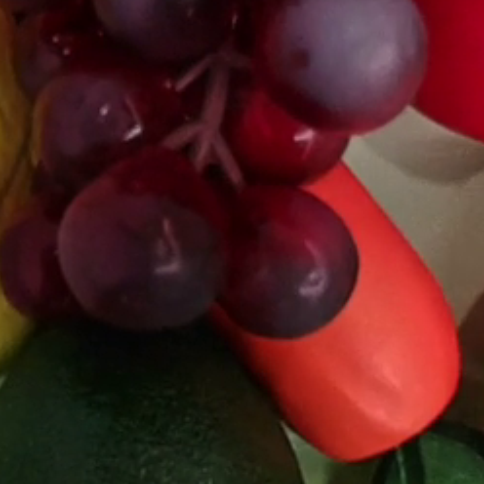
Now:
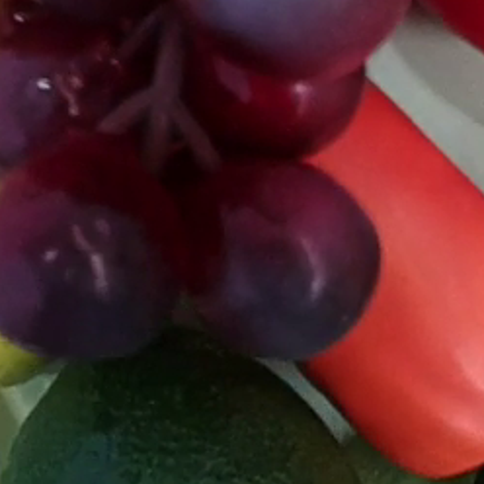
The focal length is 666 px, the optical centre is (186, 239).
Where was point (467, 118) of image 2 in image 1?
[390, 165]
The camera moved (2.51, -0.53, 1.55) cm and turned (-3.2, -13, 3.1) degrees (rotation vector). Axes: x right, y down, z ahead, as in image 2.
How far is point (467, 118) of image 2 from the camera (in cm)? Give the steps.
Same point in image 1: (390, 165)
Lens distortion: too large to triangulate
Estimated depth ≈ 12.0 cm
